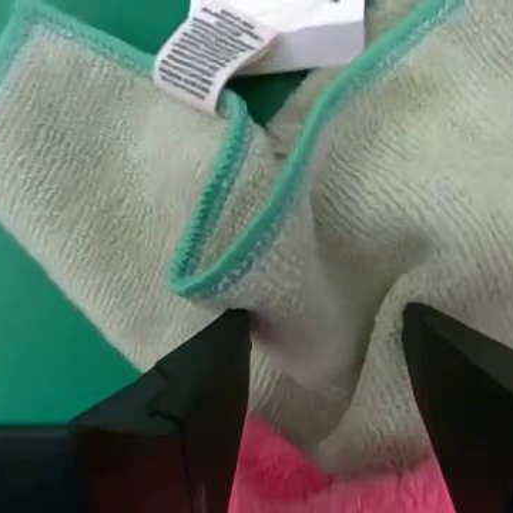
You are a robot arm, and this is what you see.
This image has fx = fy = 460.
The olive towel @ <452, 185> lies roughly 0.04 m from the fingertips.
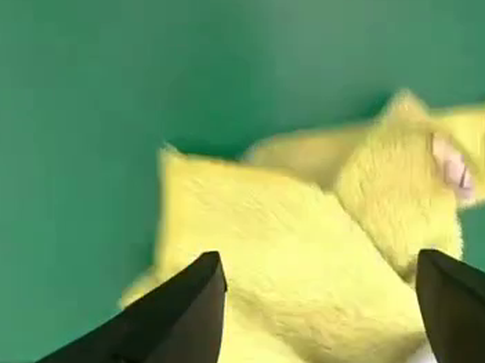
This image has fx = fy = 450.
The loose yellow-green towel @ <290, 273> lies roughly 0.07 m from the fingertips.
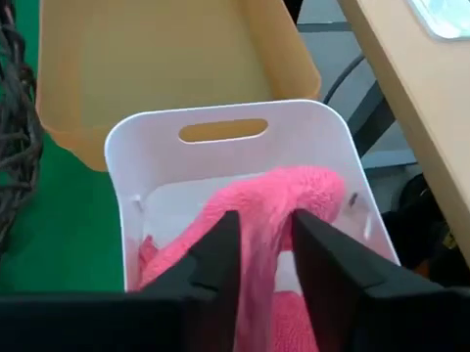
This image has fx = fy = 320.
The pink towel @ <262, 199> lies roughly 0.01 m from the fingertips.
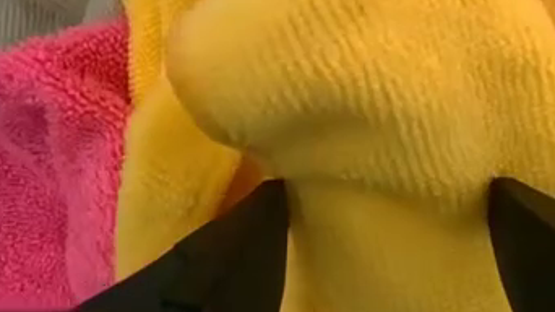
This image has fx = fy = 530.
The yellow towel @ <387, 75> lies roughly 0.03 m from the fingertips.
